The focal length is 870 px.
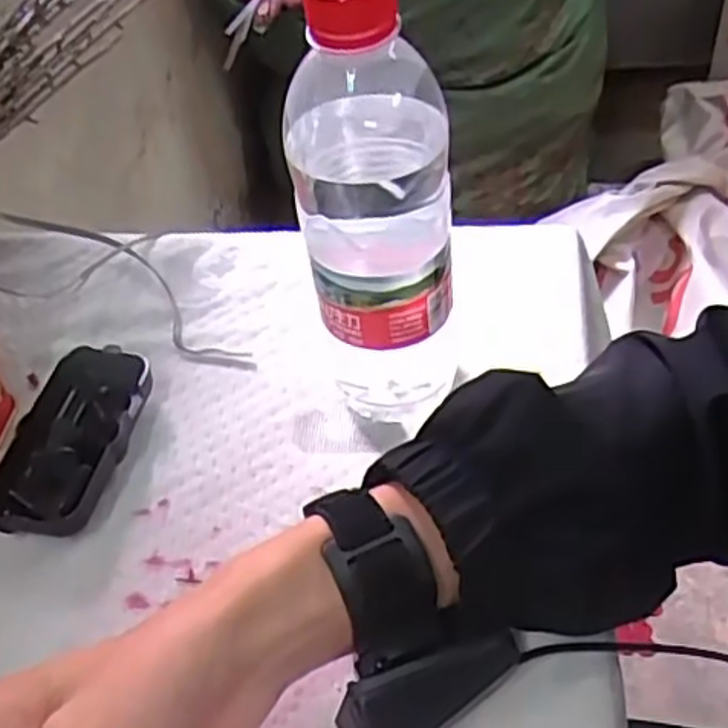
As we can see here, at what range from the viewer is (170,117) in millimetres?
1249

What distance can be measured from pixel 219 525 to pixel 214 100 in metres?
1.070

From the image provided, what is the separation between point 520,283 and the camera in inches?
22.32

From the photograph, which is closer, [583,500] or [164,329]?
[583,500]

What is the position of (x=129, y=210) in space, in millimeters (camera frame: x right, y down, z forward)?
(-301, -197, 1124)

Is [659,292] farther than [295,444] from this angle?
Yes

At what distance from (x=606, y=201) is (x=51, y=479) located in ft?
3.725

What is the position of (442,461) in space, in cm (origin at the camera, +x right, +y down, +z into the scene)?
(3.0, 3.7, 33.1)

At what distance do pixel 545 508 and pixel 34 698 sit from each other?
188 millimetres

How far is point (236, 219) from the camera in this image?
150.4 centimetres

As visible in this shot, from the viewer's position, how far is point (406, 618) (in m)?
0.318

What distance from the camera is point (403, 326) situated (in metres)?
0.387

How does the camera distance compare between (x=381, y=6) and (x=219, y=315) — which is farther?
(x=219, y=315)

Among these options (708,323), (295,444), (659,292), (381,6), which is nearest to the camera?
(381,6)

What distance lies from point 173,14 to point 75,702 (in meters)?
1.150

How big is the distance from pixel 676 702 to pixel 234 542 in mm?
911

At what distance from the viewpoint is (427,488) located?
0.321 metres

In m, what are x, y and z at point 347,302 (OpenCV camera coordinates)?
(-0.007, -0.027, 0.379)

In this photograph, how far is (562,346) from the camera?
0.591m

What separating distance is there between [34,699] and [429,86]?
0.264 metres

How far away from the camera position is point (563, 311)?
1.881ft

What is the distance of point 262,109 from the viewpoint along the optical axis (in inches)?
53.82

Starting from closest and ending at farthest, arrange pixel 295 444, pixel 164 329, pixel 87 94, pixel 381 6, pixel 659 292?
1. pixel 381 6
2. pixel 295 444
3. pixel 164 329
4. pixel 87 94
5. pixel 659 292
